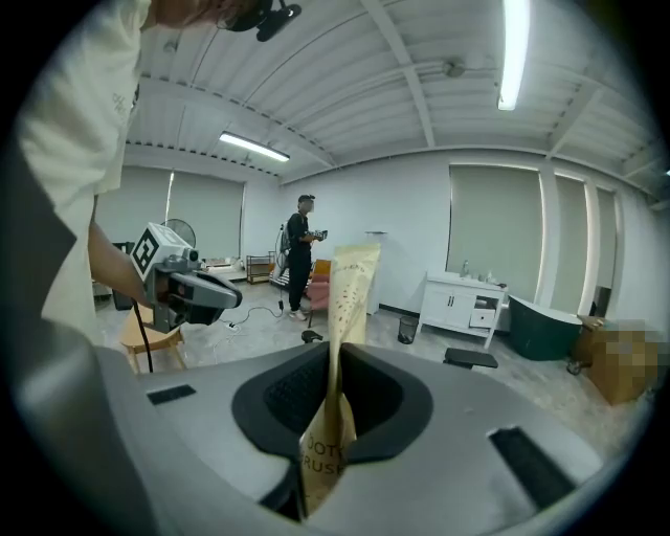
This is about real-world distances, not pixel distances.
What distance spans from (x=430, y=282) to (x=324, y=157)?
9.685 ft

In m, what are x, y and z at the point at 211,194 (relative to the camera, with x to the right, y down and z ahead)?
(-2.849, -1.566, 2.933)

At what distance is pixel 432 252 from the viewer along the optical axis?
2.29 metres

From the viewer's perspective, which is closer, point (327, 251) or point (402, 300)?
point (402, 300)

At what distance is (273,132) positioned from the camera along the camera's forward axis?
1935 mm

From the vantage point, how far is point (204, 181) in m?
2.74

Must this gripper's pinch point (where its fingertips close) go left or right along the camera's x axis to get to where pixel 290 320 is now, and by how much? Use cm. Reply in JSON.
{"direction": "left", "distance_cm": 64.0}

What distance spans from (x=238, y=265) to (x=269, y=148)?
2767 millimetres

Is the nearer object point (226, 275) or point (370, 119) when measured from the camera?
point (370, 119)

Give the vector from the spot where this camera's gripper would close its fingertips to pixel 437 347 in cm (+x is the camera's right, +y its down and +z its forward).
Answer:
(128.5, 101.7, 151.9)

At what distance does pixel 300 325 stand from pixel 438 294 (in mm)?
1896

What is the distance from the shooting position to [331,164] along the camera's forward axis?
9.802 feet

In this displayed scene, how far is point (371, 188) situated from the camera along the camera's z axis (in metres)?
2.84

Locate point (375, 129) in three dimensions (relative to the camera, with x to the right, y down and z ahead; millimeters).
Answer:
(638, -2099, 2016)

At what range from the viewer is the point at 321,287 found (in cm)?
200.7

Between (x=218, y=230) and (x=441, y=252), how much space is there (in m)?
4.61

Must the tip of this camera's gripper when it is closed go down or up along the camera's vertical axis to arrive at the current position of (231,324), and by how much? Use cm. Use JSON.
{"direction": "down", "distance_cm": 76.4}

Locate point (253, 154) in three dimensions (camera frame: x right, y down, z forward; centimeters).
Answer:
(-175.7, -232.7, 279.8)

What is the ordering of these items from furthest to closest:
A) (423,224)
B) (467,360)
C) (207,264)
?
(207,264), (423,224), (467,360)

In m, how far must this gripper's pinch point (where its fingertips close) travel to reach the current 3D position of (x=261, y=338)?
1.96

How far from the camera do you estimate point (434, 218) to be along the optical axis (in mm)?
2242

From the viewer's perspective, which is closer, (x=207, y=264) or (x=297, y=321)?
(x=297, y=321)

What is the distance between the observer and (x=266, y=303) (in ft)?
8.68

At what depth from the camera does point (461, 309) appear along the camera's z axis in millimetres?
1641

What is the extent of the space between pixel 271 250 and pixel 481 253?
4676 millimetres

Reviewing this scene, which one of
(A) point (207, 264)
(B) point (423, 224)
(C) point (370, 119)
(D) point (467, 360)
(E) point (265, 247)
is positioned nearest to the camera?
(D) point (467, 360)

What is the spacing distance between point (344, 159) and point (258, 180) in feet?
7.73
